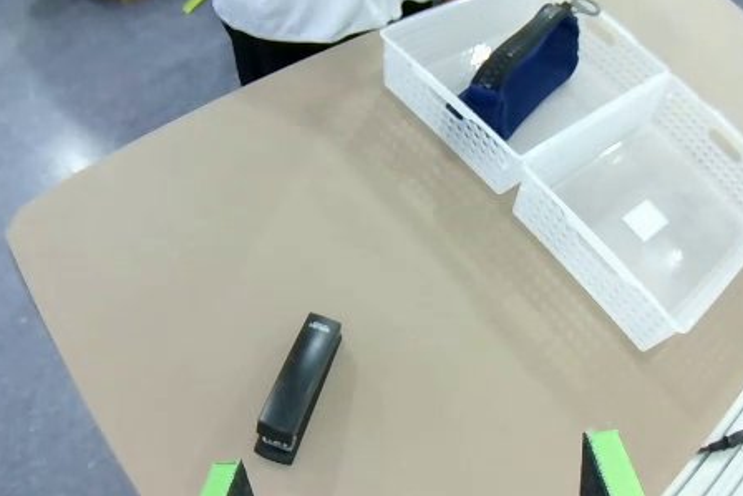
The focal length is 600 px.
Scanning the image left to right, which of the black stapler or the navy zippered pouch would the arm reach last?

The navy zippered pouch

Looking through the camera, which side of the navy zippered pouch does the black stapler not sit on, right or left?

Right

